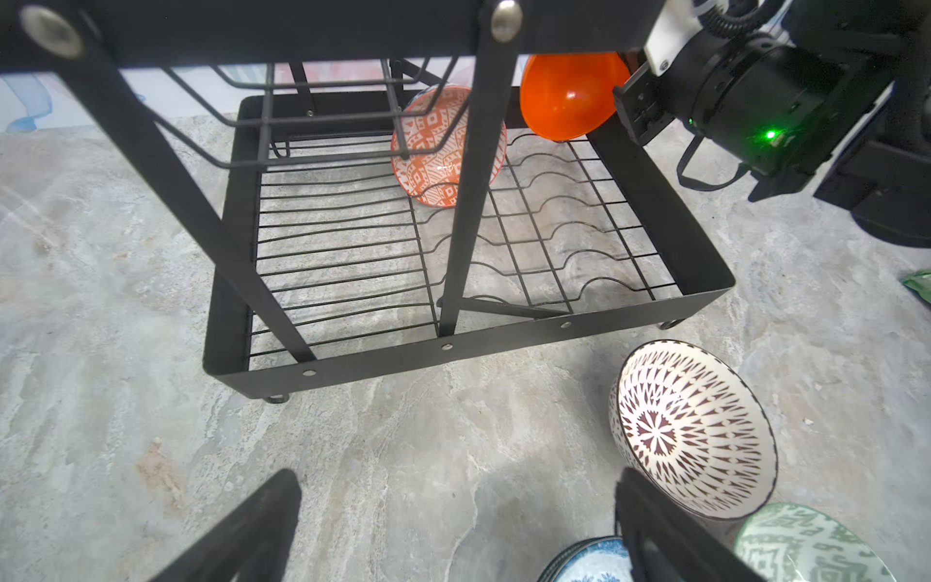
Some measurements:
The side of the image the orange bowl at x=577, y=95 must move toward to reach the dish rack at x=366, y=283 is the left.
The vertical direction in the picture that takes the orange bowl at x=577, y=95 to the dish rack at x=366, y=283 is down.
